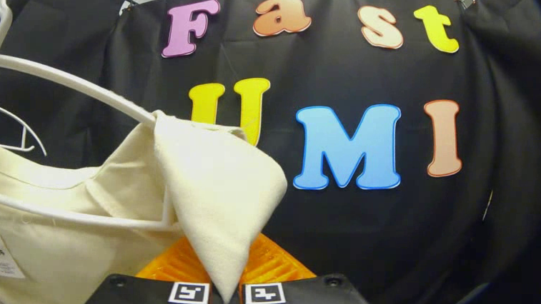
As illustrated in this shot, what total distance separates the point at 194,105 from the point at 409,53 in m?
0.828

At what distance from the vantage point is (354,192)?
66.9cm

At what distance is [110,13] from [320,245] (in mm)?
1510

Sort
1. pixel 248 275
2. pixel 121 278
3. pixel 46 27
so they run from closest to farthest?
1. pixel 121 278
2. pixel 248 275
3. pixel 46 27

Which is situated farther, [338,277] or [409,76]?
[409,76]

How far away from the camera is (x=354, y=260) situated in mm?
660

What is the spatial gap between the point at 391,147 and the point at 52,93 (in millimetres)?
1218

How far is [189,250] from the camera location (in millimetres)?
105

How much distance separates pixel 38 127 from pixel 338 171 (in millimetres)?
1042

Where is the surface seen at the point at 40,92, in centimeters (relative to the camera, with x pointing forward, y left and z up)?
(47.7, 82.2, 21.4)

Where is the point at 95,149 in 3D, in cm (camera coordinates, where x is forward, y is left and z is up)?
(74.0, 71.2, -1.4)

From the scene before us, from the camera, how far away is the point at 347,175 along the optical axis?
67.5cm

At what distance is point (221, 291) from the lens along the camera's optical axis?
77mm

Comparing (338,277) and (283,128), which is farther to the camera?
(283,128)

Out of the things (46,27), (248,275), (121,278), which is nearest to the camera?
(121,278)

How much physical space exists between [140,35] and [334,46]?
2.859ft

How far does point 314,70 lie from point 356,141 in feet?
0.970

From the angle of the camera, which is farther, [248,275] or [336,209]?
[336,209]

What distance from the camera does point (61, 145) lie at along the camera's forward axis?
58.4 cm

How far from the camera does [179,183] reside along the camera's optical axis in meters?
0.106

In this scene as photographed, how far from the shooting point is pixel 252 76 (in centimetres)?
73.8

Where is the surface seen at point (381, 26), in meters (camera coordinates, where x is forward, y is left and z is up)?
(0.668, -0.456, 0.502)

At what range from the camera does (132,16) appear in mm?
826
